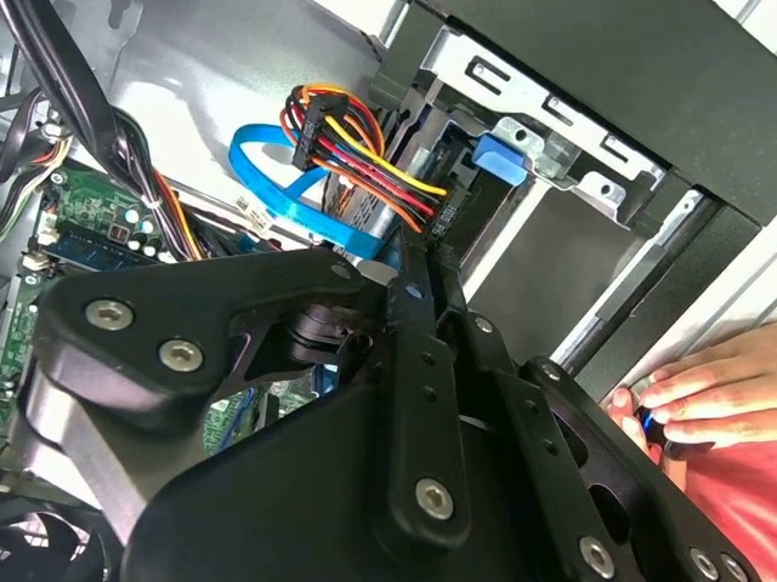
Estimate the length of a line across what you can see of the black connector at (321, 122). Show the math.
True size ≈ 2.5 cm
Endpoints: (304, 170), (332, 95)
Apparent size = √((332 − 304)² + (170 − 95)²) = 80 px
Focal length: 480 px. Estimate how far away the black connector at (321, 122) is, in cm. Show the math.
Depth = focal length × true size ÷ apparent size = 480 × 2.5 ÷ 80 = 15.0 cm
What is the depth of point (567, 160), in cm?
15.0
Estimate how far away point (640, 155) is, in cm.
14.1
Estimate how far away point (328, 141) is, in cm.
15.2
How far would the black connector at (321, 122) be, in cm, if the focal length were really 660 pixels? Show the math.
Depth = focal length × true size ÷ apparent size = 660 × 2.5 ÷ 80 = 20.6 cm
